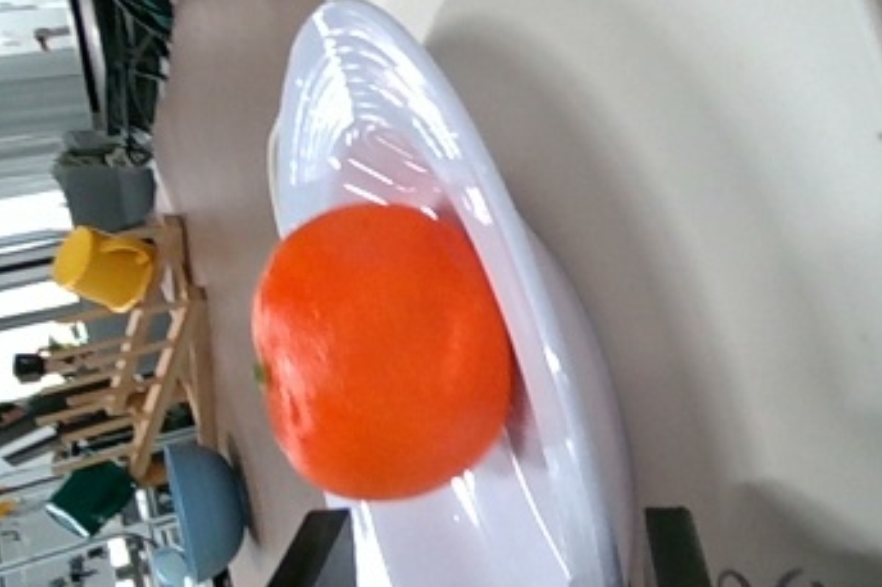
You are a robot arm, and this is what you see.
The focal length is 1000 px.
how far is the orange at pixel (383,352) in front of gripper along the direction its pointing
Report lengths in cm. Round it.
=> It's 7cm.
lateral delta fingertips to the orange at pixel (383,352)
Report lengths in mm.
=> From here, 30mm to the left.
